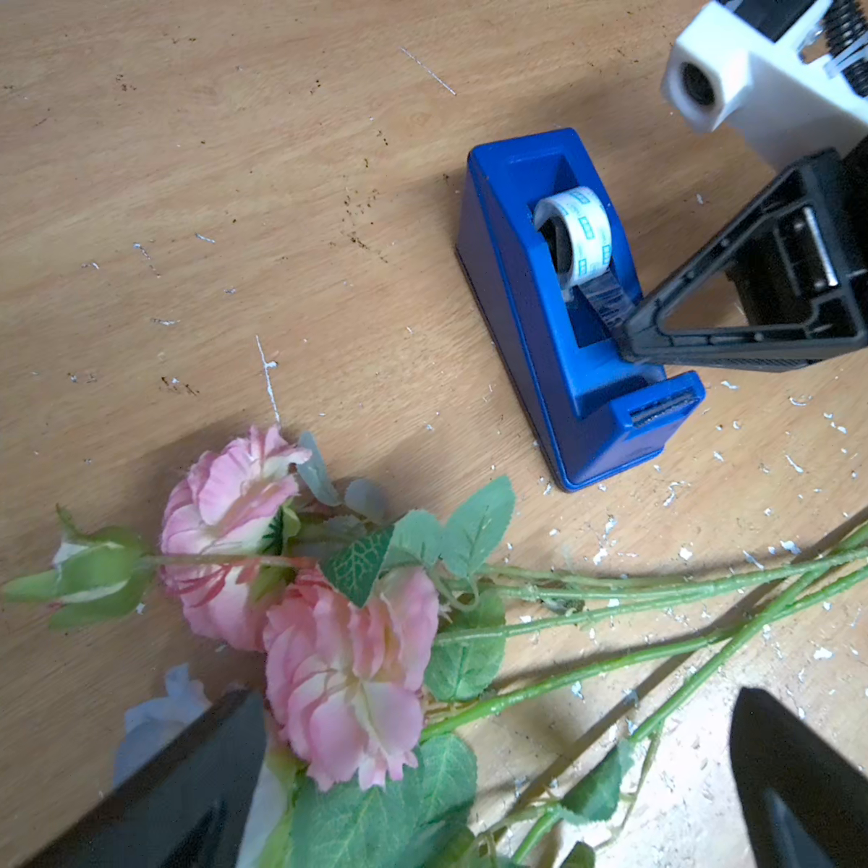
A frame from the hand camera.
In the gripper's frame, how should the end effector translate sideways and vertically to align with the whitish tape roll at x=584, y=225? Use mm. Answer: Right 42 mm, then up 70 mm
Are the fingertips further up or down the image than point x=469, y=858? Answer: Up
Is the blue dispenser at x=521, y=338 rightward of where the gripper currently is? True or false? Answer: True
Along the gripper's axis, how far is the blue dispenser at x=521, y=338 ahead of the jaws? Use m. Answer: 0.165 m
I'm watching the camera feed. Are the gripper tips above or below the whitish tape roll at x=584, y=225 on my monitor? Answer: Below
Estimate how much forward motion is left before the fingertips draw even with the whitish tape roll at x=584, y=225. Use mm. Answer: 160 mm
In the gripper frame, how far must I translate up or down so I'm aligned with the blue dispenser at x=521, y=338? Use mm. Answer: Up 23 mm
